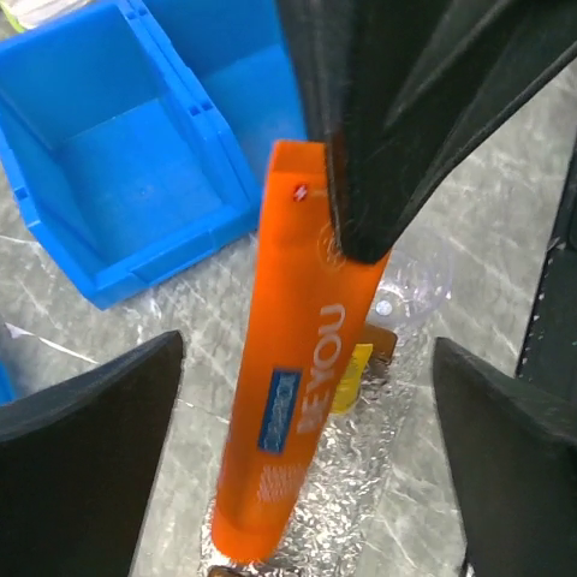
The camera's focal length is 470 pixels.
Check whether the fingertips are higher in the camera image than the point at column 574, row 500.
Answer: Yes.
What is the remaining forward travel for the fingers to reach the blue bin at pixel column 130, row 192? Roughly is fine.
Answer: 12 in more.
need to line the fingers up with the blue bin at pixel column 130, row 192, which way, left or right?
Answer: left
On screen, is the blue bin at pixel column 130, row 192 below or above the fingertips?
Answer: In the picture, the blue bin at pixel column 130, row 192 is above the fingertips.
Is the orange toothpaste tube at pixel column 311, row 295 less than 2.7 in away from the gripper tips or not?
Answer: yes
